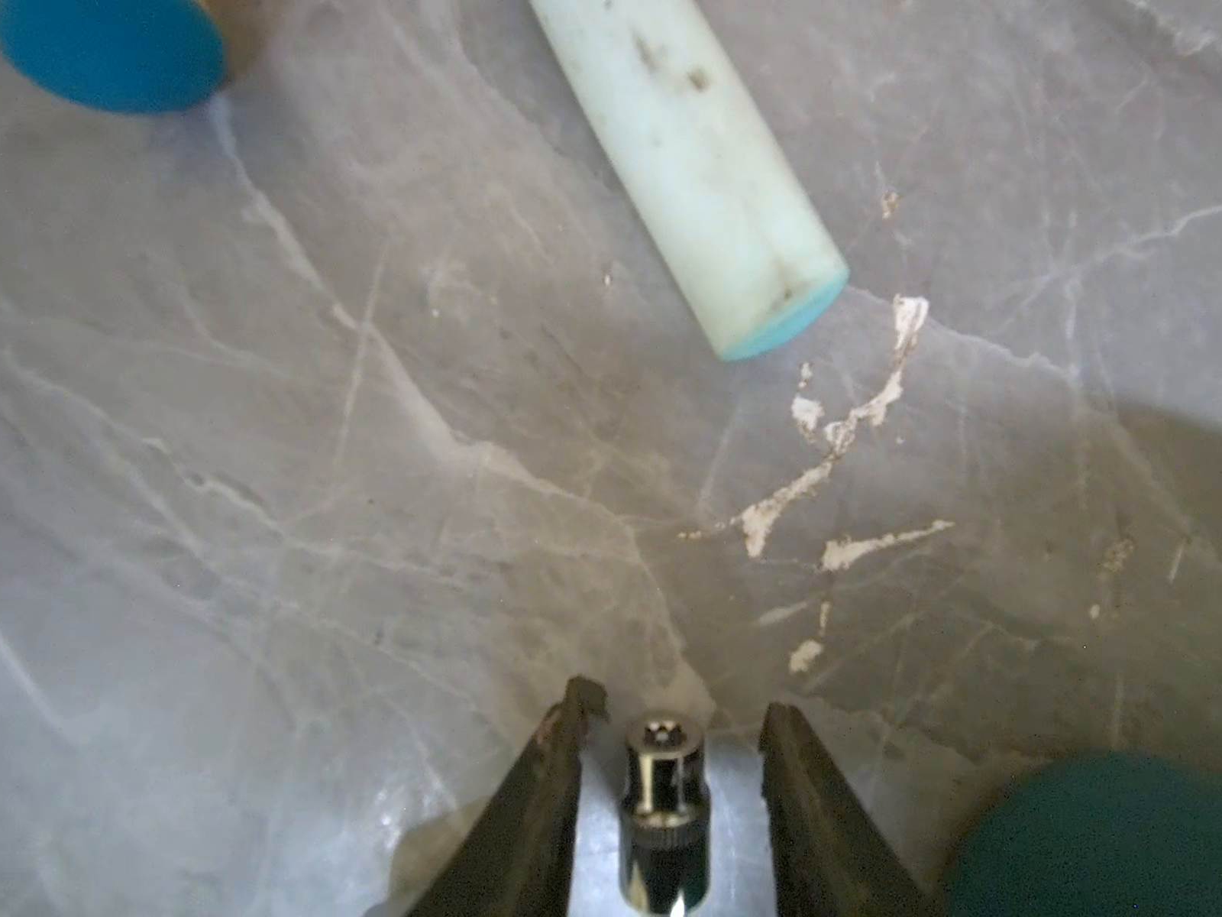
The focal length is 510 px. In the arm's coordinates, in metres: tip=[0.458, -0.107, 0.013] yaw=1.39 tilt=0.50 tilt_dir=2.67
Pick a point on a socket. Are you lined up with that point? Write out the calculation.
Socket: at (665, 785)
Going straight down, the gripper lands at: (665, 734)
Offset right in the image ≈ -0.001 m
Offset up in the image ≈ -0.004 m
Image right, in the arm's axes = (cos(yaw), sin(yaw)) = (cos(1.39), sin(1.39)) = (0.180, 0.984)
Image up, in the arm's axes = (-sin(yaw), cos(yaw)) = (-0.984, 0.180)
Move = offset right · image right + offset up · image up = -0.001 · (0.180, 0.984) + (-0.004) · (-0.984, 0.180) = (0.004, -0.002) m
Goal = tip + move = (0.458, -0.107) + (0.004, -0.002) = (0.462, -0.109) m
Length of the move = √(0.004² + (-0.002)²) = 0.004 m
Lined up (within 0.02 m)? 0.004 < 0.02, so yes
